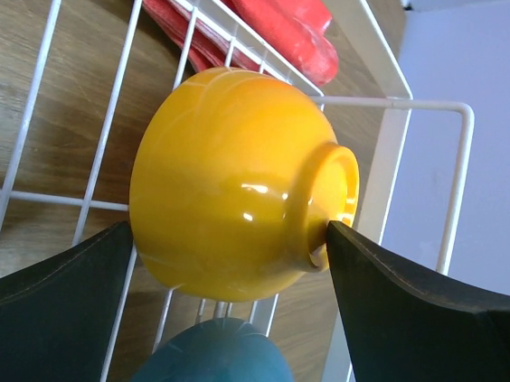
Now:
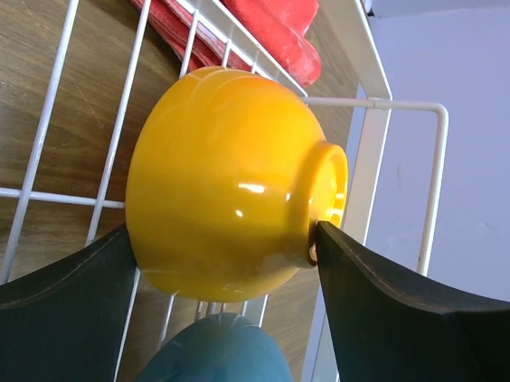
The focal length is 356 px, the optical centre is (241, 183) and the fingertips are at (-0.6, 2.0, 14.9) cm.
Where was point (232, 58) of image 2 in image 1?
[239, 55]
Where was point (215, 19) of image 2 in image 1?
[218, 18]
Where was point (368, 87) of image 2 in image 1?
[385, 86]
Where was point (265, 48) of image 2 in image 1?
[273, 46]
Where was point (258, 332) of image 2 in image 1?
[263, 341]
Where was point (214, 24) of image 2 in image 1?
[217, 23]
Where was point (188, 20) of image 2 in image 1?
[190, 18]
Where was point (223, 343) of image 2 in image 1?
[226, 347]
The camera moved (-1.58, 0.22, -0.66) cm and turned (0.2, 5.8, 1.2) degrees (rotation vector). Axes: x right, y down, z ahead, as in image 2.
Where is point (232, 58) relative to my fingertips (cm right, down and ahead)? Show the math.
In image 1: (239, 55)
Lens distortion: small
With the camera's turn undone = (239, 55) rotated by (-0.2, -5.8, -1.2) degrees = (200, 56)
Shift in x = 200 - 232 = -32 px
Pixels from centre = 200 - 241 = -41 px
Depth = (focal length * move right - pixels from centre * move ahead) / shift = (356 * (-1.58) - (-41) * (-0.66)) / (-32) = (-562.48 - 27.06) / (-32) = -589.54 / (-32) = 18.4 cm
Right of the camera = (x - centre x) * depth / focal length = (232 - 241) * 18.4 / 356 = -0.5 cm
Down from the camera = (y - centre y) * depth / focal length = (58 - 183) * 18.4 / 356 = -6.5 cm
Offset = (right, down, depth) - fingertips = (-0.5, -6.5, 18.4) - (-0.6, 2.0, 14.9) = (0.1, -8.5, 3.5) cm
Would the fingertips close on that exact spot? no
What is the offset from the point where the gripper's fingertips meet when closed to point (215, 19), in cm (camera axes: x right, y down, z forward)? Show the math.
In image 1: (218, 18)
Lens distortion: small
With the camera's turn undone = (218, 18) rotated by (-0.2, -5.8, -1.2) degrees = (178, 18)
Shift in x = 178 - 215 = -37 px
Pixels from centre = 178 - 241 = -63 px
Depth = (focal length * move right - pixels from centre * move ahead) / shift = (356 * (-1.58) - (-63) * (-0.66)) / (-37) = (-562.48 - 41.58) / (-37) = -604.06 / (-37) = 16.3 cm
Right of the camera = (x - centre x) * depth / focal length = (215 - 241) * 16.3 / 356 = -1.2 cm
Down from the camera = (y - centre y) * depth / focal length = (19 - 183) * 16.3 / 356 = -7.5 cm
Offset = (right, down, depth) - fingertips = (-1.2, -7.5, 16.3) - (-0.6, 2.0, 14.9) = (-0.6, -9.5, 1.4) cm
Would the fingertips close on that exact spot? no
